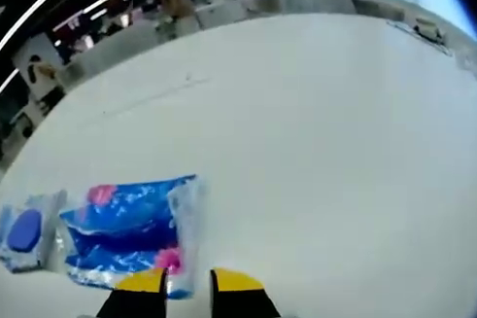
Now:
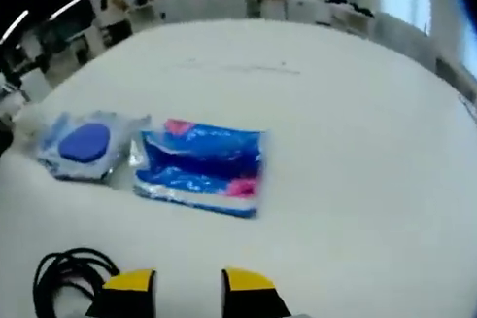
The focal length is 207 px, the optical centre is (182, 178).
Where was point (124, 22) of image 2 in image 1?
[57, 88]
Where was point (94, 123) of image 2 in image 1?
[29, 209]
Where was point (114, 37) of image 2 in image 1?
[50, 106]
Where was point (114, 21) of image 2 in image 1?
[47, 91]
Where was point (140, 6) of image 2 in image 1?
[66, 66]
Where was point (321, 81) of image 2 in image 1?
[233, 77]
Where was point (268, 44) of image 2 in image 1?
[177, 63]
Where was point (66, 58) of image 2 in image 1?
[15, 141]
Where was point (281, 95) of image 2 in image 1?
[190, 113]
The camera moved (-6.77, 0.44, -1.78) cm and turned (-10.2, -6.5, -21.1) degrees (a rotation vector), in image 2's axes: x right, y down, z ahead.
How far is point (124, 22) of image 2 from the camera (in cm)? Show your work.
Same point in image 1: (57, 88)
Lens distortion: too large to triangulate
Estimated depth ≈ 245.8 cm
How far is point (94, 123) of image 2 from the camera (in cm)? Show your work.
Same point in image 1: (29, 209)
Lens distortion: too large to triangulate
Estimated depth ≈ 30.4 cm
